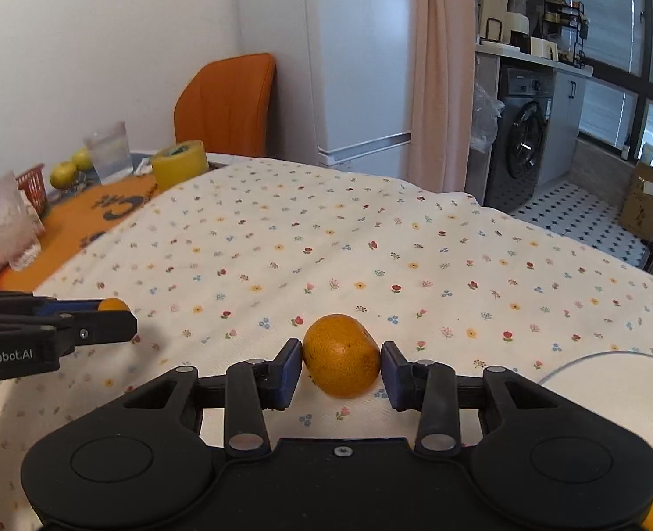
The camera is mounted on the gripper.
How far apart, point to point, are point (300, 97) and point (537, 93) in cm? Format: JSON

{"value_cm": 127.0}

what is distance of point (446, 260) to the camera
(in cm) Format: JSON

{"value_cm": 24.9}

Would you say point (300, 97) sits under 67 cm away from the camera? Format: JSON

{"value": false}

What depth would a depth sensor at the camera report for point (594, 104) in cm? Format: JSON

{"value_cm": 159.1}

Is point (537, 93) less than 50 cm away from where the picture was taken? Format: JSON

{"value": false}

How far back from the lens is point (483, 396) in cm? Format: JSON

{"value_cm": 8.0}

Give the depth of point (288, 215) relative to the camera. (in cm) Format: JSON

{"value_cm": 32.4}

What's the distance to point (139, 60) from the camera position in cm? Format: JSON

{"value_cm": 85.9}

